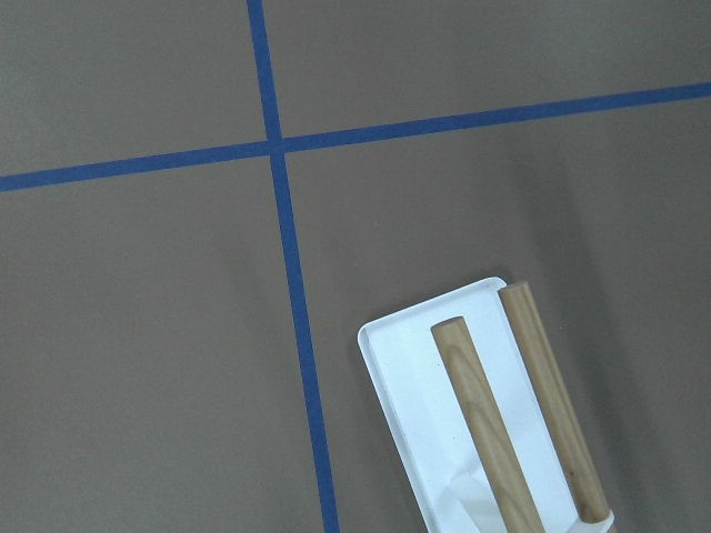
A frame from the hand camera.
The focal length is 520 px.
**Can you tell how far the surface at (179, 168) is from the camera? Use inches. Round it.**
Looks like 13 in.

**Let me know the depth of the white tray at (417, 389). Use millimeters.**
About 341 mm.

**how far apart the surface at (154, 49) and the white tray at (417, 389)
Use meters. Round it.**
Looks like 0.28 m.

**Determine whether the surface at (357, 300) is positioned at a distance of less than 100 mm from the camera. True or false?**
false

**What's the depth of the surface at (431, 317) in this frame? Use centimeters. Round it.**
34 cm or so.

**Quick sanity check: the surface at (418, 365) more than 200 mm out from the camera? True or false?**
true

